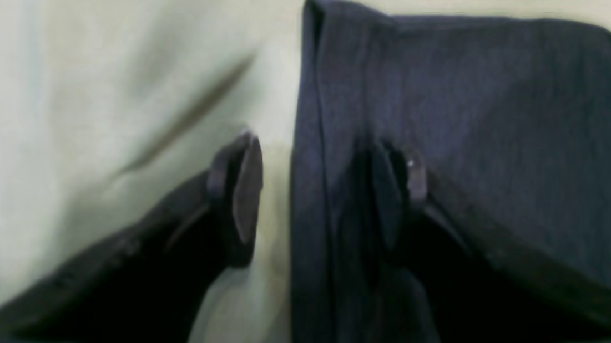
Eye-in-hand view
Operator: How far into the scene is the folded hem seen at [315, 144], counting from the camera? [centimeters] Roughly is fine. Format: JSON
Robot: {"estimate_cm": 12}
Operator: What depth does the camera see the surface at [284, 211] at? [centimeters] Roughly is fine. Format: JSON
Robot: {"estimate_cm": 12}
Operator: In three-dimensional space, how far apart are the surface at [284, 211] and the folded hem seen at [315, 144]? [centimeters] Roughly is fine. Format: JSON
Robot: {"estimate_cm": 3}
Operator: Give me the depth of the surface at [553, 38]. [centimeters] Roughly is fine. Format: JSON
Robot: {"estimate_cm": 13}
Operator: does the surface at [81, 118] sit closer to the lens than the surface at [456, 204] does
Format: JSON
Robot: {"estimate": false}
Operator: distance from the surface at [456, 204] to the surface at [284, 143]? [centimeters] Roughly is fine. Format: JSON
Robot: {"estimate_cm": 7}
